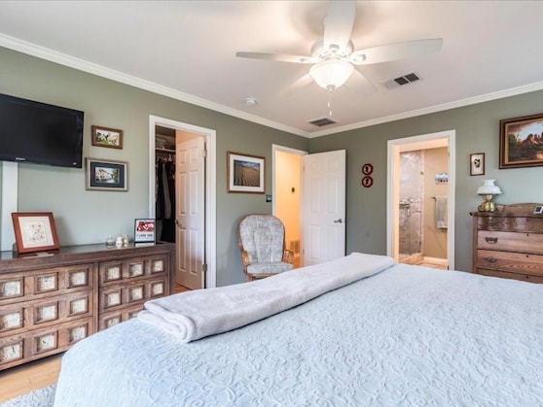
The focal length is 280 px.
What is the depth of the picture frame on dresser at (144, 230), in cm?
270.1
